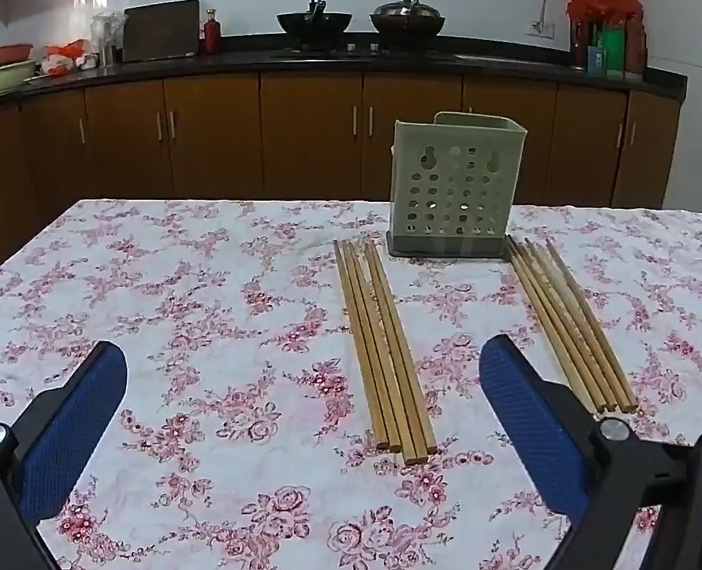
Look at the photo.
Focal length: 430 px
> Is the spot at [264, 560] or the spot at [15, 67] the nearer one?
spot at [264, 560]
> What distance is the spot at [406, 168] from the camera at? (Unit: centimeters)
40
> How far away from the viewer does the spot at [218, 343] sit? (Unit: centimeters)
32
